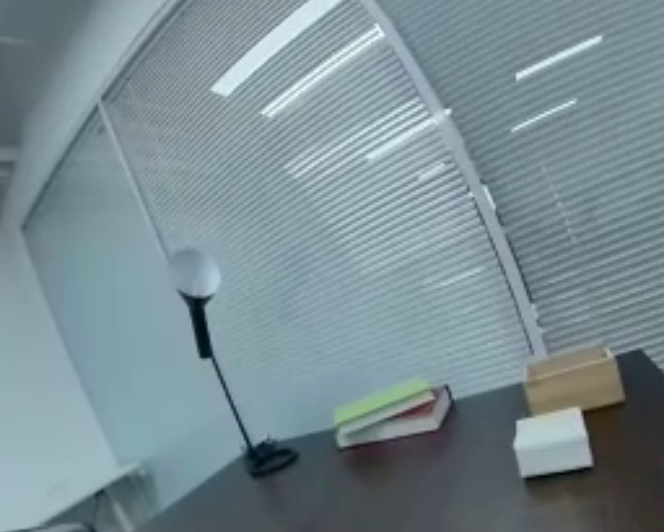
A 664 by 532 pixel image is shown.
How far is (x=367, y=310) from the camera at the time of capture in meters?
1.167

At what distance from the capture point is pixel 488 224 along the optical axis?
1007 millimetres

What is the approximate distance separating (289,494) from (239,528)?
0.131 meters

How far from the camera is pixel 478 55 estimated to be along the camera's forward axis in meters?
0.991

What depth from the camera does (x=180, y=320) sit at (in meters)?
1.471

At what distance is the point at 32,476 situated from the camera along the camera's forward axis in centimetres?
143.4

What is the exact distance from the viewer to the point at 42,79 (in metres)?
1.746

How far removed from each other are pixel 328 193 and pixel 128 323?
109.4 centimetres

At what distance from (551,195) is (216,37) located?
1152mm

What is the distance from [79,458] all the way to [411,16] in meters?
2.378

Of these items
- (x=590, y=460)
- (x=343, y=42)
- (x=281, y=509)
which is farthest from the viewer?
(x=343, y=42)

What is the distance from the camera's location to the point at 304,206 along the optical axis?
4.016 feet

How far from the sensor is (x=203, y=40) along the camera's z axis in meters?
1.323

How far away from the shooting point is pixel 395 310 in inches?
44.65

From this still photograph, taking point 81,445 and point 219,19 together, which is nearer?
point 219,19

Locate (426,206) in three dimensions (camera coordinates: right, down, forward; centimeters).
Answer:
(25.3, -16.3, 108.1)

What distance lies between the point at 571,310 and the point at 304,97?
0.940 meters

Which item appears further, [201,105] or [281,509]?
[201,105]

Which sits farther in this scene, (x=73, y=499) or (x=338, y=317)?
(x=73, y=499)

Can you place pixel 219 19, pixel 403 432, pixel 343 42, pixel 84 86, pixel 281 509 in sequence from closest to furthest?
1. pixel 281 509
2. pixel 403 432
3. pixel 343 42
4. pixel 219 19
5. pixel 84 86

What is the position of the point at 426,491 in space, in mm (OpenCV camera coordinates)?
(158, 340, 540)

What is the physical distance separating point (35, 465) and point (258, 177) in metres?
1.806

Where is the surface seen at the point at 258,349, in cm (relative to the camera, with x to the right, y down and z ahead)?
(-25.7, 28.6, 133.4)
